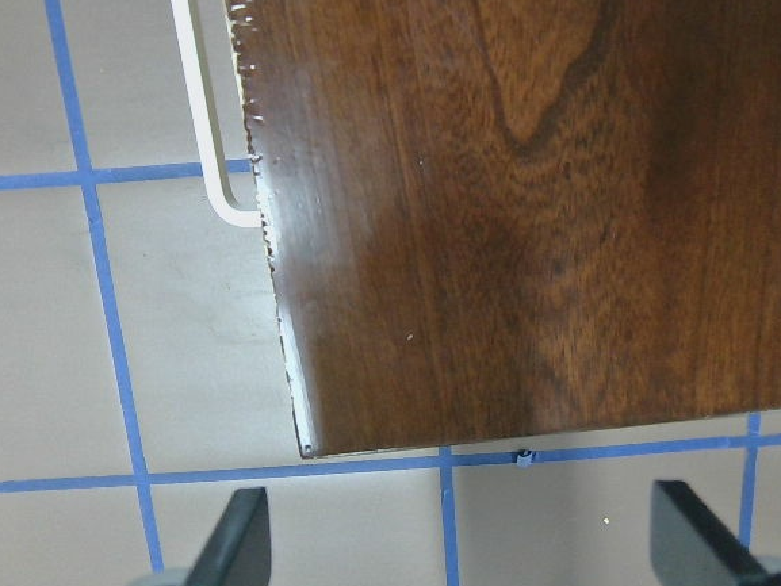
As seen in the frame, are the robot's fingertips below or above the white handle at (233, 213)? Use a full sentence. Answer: In the frame, the robot's fingertips are below the white handle at (233, 213).
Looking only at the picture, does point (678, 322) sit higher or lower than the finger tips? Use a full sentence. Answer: Point (678, 322) is higher in the picture.
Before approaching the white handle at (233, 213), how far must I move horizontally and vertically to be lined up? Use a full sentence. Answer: The in-plane displacement between the gripper axis and the white handle at (233, 213) amounts to 9.3 cm left and 7.0 cm up.
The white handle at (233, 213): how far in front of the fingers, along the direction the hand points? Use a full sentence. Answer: Projected onto the approach axis, the distance from the fingertips to the white handle at (233, 213) comes to 13.5 cm.
